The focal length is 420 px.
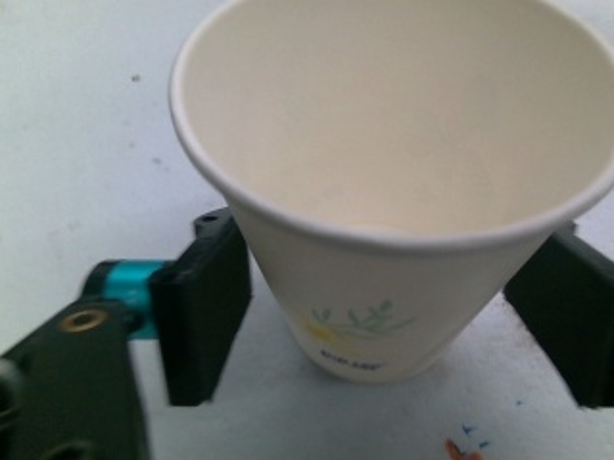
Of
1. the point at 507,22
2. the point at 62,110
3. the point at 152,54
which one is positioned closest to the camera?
the point at 507,22

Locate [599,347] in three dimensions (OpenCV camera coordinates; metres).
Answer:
(0.050, 0.020, 0.067)

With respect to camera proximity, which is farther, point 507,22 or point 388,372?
point 388,372

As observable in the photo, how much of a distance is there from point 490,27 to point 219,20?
0.155 ft

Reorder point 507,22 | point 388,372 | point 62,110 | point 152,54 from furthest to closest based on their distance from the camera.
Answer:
point 152,54
point 62,110
point 388,372
point 507,22

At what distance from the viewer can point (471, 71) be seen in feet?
0.257

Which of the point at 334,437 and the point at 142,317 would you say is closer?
the point at 142,317

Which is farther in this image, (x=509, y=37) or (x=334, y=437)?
(x=334, y=437)

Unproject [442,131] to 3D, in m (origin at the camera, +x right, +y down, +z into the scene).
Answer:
(0.029, -0.021, 0.088)

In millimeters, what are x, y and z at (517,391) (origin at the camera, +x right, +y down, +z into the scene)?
(57, 44, 109)

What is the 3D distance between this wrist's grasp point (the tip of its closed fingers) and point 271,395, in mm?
47

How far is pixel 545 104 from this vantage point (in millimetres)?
67

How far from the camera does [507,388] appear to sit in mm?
110

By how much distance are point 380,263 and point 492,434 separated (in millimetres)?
84

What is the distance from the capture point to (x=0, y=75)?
22.4 cm

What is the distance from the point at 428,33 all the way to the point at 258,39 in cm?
3.3

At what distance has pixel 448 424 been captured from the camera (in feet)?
0.346

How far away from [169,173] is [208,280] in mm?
104

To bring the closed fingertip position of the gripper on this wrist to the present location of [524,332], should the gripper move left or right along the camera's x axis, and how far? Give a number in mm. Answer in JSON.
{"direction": "right", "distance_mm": 46}

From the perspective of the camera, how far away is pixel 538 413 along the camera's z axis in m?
0.105

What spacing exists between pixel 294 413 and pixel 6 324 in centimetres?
9.3

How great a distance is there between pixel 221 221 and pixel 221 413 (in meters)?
0.054

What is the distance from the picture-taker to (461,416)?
0.106 m

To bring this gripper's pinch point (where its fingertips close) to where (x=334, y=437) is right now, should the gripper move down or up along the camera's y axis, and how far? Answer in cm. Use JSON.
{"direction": "down", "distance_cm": 4.6}

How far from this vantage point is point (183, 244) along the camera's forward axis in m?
0.148

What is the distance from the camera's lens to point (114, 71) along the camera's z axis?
221 mm

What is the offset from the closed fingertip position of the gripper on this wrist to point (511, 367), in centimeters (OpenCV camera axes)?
(3.9, 3.2, 0.1)
